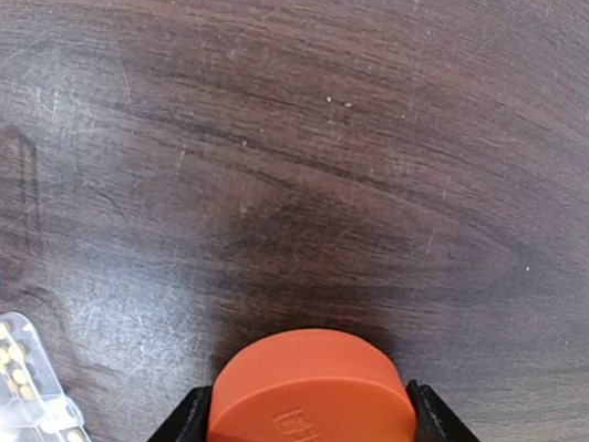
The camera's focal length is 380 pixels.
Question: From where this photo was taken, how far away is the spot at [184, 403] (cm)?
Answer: 8.3 centimeters

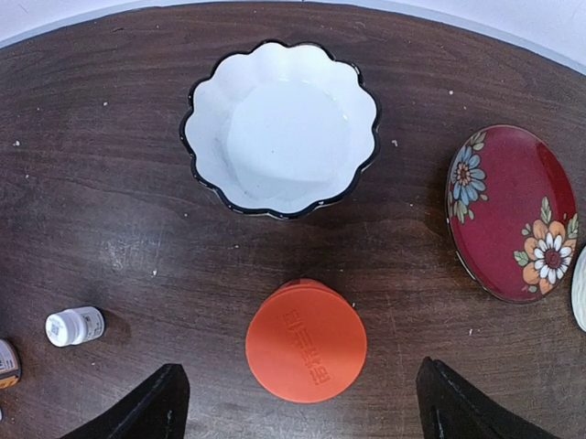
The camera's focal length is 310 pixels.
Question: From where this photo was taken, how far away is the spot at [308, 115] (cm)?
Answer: 24.2 centimeters

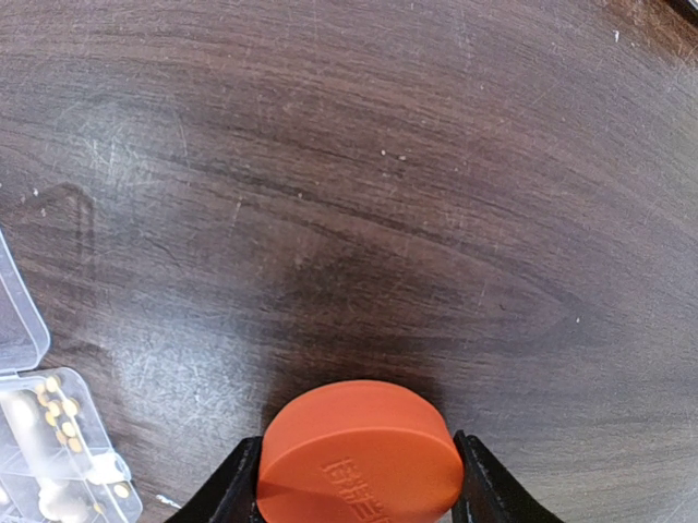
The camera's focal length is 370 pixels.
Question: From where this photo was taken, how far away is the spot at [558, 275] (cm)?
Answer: 10.1 centimeters

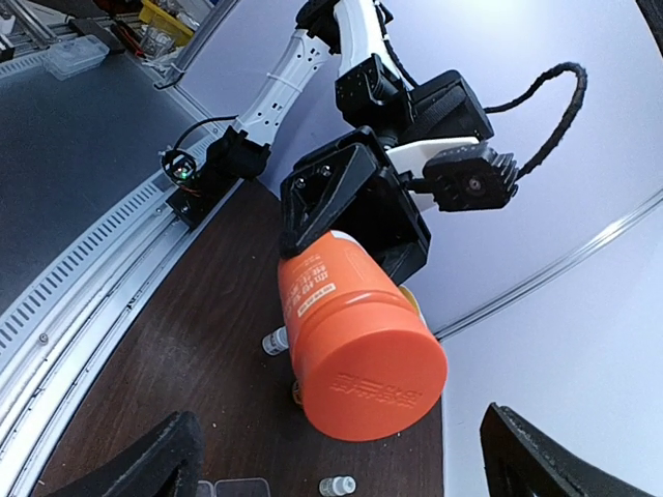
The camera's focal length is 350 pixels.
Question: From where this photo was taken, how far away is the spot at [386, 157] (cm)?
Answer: 22.7 centimeters

